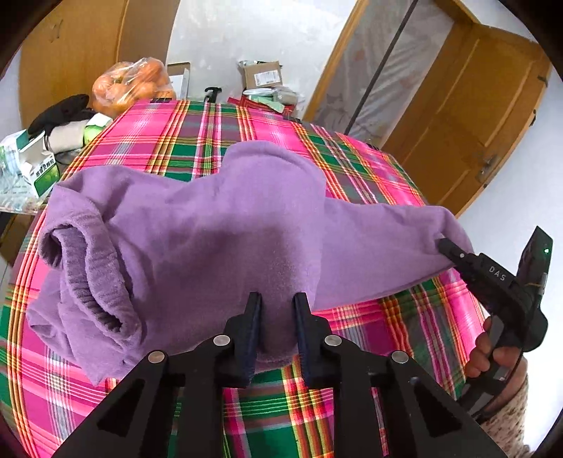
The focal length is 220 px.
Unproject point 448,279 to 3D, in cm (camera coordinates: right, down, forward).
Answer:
(30.2, 6.7, 30.1)

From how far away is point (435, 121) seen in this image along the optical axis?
1025mm

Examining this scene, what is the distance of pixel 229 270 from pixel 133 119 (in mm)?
400

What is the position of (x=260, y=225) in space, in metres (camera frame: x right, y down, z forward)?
(-0.014, -0.012, 0.150)

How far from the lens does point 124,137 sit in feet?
0.866

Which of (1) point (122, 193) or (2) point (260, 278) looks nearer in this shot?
(2) point (260, 278)

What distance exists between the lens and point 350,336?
0.189m

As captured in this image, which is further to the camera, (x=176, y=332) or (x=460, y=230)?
(x=460, y=230)

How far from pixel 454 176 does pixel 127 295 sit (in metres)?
1.392

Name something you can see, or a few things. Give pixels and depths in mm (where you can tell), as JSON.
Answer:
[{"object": "tablecloth", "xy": [405, 328], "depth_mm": 213}, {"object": "sweater", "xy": [218, 229], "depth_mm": 151}, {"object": "door", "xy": [468, 116]}]

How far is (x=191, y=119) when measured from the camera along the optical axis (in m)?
0.347

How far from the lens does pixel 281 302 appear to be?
123 mm

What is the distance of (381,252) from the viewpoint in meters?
0.218

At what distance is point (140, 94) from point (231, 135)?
1.399 ft

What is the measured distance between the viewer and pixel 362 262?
207 mm

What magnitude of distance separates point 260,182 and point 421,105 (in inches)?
69.86

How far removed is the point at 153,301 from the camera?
0.130 meters
